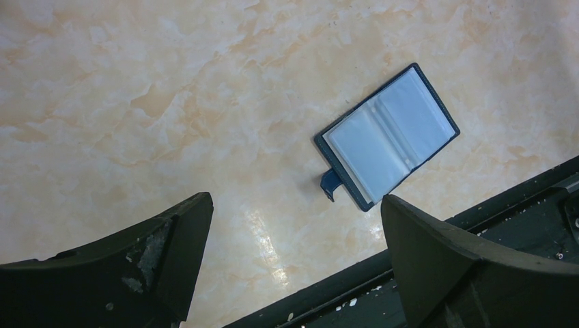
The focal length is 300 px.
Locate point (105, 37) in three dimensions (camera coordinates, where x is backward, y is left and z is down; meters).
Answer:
(-0.282, 0.182, -0.122)

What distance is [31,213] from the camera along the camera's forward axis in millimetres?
272

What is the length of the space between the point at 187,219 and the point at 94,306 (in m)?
0.05

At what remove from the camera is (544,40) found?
38.8 centimetres

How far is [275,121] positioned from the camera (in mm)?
318

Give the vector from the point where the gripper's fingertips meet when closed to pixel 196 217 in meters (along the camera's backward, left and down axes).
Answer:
(0.021, 0.043, 0.004)

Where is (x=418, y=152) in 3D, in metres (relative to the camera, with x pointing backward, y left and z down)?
(-0.343, -0.145, -0.014)

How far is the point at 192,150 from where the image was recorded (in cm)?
30.1

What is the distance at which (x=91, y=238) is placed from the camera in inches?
11.15

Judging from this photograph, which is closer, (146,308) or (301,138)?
(146,308)

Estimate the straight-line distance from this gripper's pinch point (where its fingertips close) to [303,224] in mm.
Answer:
184

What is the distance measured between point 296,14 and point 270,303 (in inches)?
12.45

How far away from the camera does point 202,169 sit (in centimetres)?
30.3

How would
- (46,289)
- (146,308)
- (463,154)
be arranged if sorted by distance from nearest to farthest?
1. (46,289)
2. (146,308)
3. (463,154)

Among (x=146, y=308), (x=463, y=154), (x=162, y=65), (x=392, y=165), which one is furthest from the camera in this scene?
(x=463, y=154)

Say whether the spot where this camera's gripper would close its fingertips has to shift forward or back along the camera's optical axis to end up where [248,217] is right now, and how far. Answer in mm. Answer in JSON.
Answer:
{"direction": "forward", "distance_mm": 165}

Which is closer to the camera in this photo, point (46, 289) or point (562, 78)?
point (46, 289)

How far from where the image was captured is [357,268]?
1.126 feet

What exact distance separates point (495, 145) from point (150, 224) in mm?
416

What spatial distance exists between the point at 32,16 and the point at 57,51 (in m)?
0.04

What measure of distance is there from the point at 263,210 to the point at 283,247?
46 mm

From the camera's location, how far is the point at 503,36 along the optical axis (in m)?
0.38

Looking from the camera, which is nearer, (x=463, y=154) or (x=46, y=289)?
(x=46, y=289)

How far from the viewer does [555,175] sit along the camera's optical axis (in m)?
0.40

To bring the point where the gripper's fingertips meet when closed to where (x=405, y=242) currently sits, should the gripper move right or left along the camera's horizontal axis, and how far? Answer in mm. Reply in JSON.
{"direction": "right", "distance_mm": 44}

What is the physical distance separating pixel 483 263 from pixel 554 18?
0.49 metres

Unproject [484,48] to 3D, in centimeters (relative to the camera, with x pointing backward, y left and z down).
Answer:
(-37.0, -24.1, -14.7)
